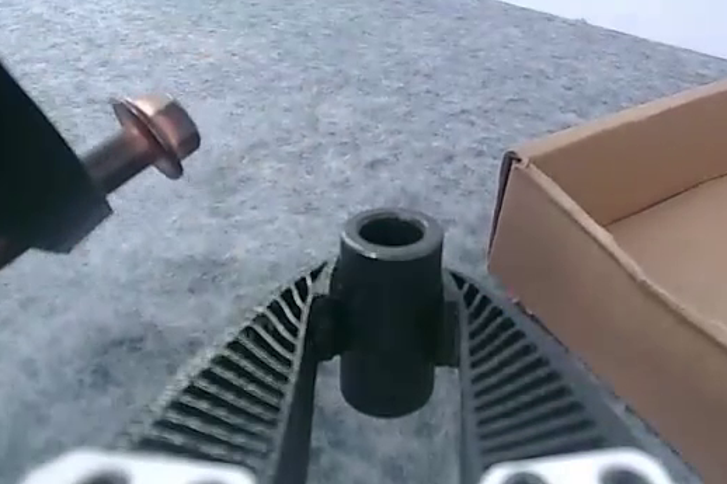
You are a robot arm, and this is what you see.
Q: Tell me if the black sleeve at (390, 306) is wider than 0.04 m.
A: No
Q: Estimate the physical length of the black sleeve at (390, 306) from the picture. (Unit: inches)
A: 1.5
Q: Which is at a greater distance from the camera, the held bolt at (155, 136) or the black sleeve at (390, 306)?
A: held bolt
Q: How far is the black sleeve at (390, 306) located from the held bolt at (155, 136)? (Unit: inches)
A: 2.3
